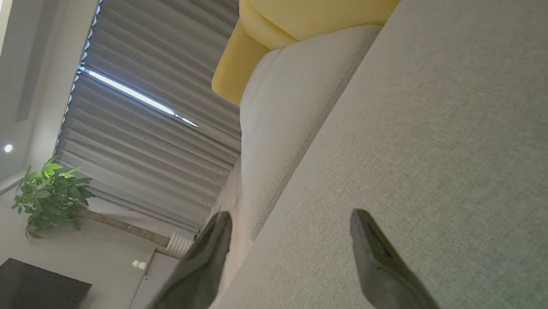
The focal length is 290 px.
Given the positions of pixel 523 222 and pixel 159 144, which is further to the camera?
pixel 159 144

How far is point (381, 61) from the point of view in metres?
0.354

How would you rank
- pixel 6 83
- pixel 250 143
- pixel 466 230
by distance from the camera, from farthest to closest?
pixel 6 83
pixel 250 143
pixel 466 230

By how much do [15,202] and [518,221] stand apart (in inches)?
151.90

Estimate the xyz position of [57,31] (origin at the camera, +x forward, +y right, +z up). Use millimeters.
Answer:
(3275, -2260, 1281)

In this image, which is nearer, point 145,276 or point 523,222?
point 523,222

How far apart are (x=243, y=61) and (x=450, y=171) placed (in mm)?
2723

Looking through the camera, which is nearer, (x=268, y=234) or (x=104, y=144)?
(x=268, y=234)

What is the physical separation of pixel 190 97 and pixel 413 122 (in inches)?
143.93

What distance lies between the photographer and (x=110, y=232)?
3.410 metres

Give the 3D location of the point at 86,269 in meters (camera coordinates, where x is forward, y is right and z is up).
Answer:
(2.800, -1.861, -1.125)

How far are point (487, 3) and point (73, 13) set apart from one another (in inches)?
159.17

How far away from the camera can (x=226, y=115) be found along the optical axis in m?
3.746

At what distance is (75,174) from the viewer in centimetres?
326.9

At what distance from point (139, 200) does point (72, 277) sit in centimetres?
147.4

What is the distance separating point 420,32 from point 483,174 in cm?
19.4

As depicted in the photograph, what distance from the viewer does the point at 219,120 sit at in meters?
3.755

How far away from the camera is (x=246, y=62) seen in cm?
275.0

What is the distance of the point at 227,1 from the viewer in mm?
3432

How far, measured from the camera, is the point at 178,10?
134.36 inches

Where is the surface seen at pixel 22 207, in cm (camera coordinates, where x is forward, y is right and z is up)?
(292.0, -252.9, -52.7)

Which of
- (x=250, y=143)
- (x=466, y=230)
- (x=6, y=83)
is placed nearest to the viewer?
(x=466, y=230)

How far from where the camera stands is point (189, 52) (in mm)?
3524
